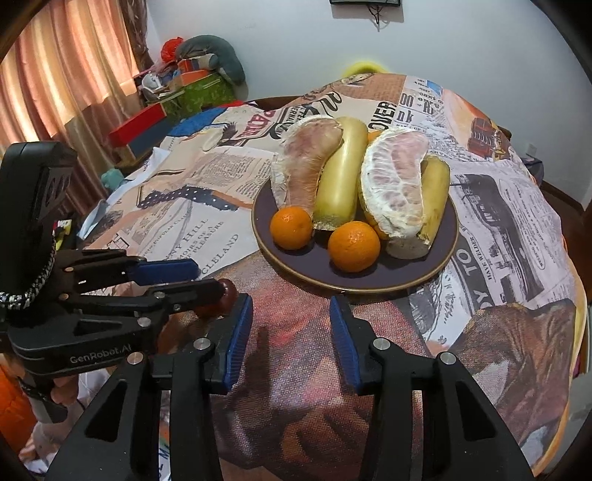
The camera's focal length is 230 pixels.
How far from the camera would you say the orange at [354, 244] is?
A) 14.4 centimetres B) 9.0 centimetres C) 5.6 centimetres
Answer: A
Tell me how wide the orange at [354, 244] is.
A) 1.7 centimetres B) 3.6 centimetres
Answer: B
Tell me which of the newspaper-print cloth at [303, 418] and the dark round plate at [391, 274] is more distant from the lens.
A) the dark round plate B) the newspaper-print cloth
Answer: A
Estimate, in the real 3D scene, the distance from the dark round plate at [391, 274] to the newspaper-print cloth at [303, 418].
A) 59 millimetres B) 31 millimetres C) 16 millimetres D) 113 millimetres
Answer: D
